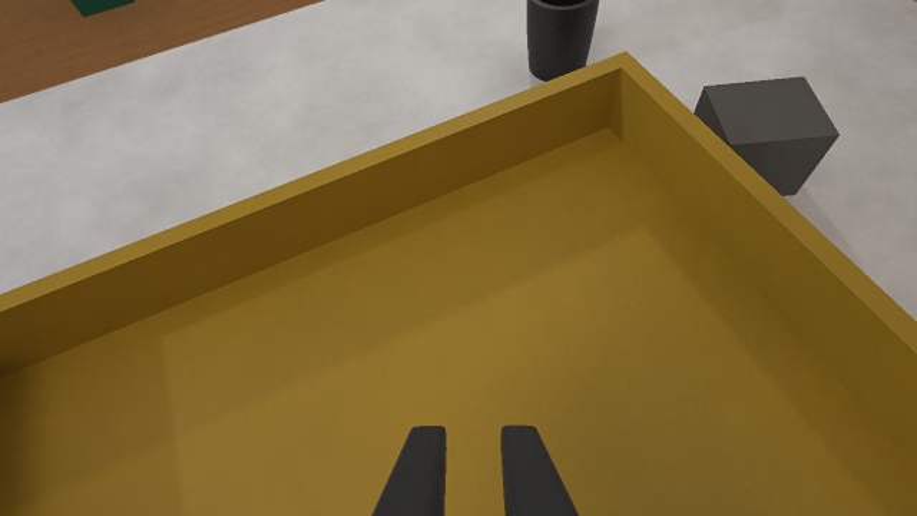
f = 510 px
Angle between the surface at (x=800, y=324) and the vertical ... 1 deg
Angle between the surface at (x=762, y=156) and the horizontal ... 90 deg
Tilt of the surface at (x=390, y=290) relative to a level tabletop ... 0 deg
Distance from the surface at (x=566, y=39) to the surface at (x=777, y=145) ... 11 centimetres
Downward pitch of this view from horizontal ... 58 deg
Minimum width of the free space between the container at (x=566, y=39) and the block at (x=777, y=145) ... 7 centimetres
